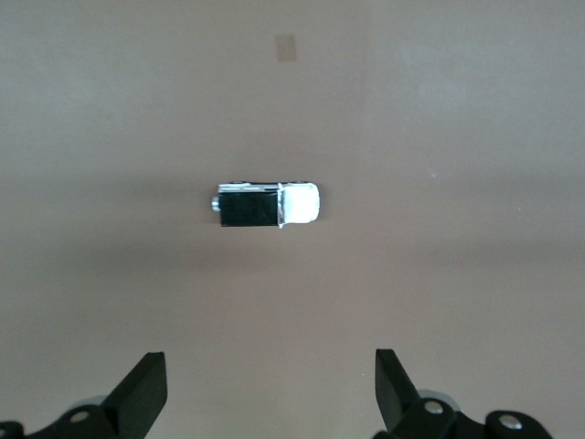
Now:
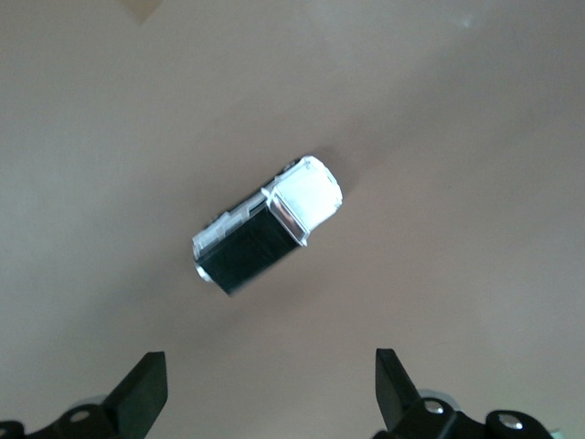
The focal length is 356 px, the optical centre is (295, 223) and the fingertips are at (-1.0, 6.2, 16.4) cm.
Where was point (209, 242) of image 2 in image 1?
[231, 190]
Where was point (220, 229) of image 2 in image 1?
[242, 187]
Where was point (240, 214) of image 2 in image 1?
[258, 188]
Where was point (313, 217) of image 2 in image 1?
[293, 217]
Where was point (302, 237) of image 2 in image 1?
[281, 223]
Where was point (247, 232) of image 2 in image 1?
[257, 198]
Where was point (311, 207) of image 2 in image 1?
[296, 211]
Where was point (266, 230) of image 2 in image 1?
[268, 204]
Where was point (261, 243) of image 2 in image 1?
[260, 210]
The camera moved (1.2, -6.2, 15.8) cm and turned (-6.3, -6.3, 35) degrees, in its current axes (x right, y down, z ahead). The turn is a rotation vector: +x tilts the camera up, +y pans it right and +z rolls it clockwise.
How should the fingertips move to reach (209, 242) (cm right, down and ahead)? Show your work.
In image 1: (231, 190)
Lens distortion: small
Corrected for the turn = (231, 190) rotated by (6.3, 6.3, -35) degrees = (249, 184)
Disparity in y = 184 - 242 = -58 px
Pixels from centre = 184 - 223 = -39 px
Depth = (focal length * move down - pixels from centre * move ahead) / disparity = (356 * (-6.2) - (-39) * 15.8) / (-58) = (-2207.2 - (-616.2)) / (-58) = -1591 / (-58) = 27.4 cm
Right of the camera = (x - centre x) * depth / focal length = (209 - 295) * 27.4 / 356 = -6.6 cm
Down from the camera = (y - centre y) * depth / focal length = (242 - 223) * 27.4 / 356 = 1.5 cm
From the fingertips = (right, down, depth) - fingertips = (-6.6, 1.5, 27.4) - (-1.0, 6.2, 16.4) = (-5.6, -4.7, 11.0) cm
Would the fingertips close on that exact spot? no
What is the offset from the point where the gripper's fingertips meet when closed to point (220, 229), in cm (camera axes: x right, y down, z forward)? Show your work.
In image 1: (242, 187)
Lens distortion: small
Corrected for the turn = (242, 187) rotated by (6.3, 6.3, -35) degrees = (256, 176)
Disparity in y = 176 - 229 = -53 px
Pixels from centre = 176 - 223 = -47 px
Depth = (focal length * move down - pixels from centre * move ahead) / disparity = (356 * (-6.2) - (-47) * 15.8) / (-53) = (-2207.2 - (-742.6)) / (-53) = -1464.6 / (-53) = 27.6 cm
Right of the camera = (x - centre x) * depth / focal length = (220 - 295) * 27.6 / 356 = -5.8 cm
Down from the camera = (y - centre y) * depth / focal length = (229 - 223) * 27.6 / 356 = 0.5 cm
From the fingertips = (right, down, depth) - fingertips = (-5.8, 0.5, 27.6) - (-1.0, 6.2, 16.4) = (-4.8, -5.7, 11.2) cm
Would the fingertips close on that exact spot? no
